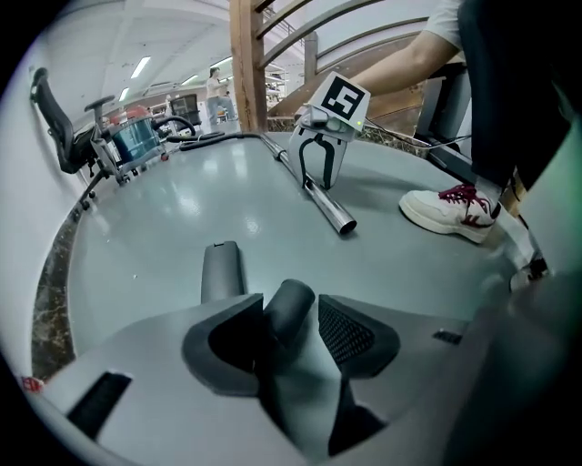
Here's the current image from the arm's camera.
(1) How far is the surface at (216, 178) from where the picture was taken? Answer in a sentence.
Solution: The surface at (216, 178) is at a depth of 14.7 inches.
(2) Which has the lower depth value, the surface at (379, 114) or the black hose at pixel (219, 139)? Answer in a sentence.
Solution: In the depth comparison of the surface at (379, 114) and the black hose at pixel (219, 139), the closer one is the surface at (379, 114).
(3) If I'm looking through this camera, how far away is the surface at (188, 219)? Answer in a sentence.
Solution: Measured from the camera, the surface at (188, 219) is 9.7 inches away.
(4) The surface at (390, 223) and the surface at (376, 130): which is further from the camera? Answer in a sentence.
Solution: Comparing how far the surface at (390, 223) and the surface at (376, 130) are from the camera, the farther is the surface at (376, 130).
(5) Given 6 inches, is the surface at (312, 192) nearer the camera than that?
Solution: no
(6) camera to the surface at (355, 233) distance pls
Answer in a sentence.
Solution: The surface at (355, 233) has a depth from the camera of 8.6 inches.
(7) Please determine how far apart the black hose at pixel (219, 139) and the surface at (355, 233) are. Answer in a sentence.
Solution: The distance of the black hose at pixel (219, 139) from the surface at (355, 233) is about 41.9 inches.
